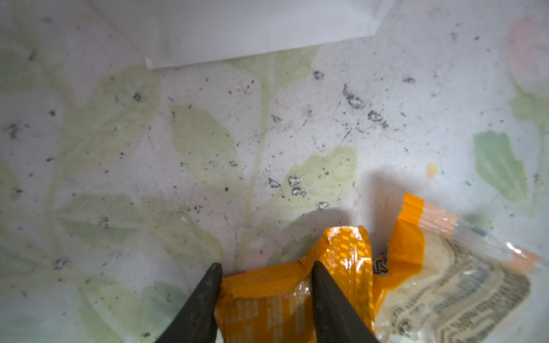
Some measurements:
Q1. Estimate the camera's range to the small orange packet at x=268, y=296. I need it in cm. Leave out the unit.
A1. 7.8

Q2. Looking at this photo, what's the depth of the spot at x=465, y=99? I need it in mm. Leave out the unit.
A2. 109

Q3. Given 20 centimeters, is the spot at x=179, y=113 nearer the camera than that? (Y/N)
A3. Y

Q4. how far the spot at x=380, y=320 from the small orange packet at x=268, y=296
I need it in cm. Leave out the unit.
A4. 5.4

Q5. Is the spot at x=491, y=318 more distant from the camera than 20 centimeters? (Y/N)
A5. N

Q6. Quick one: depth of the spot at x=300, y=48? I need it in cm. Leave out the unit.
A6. 9.5

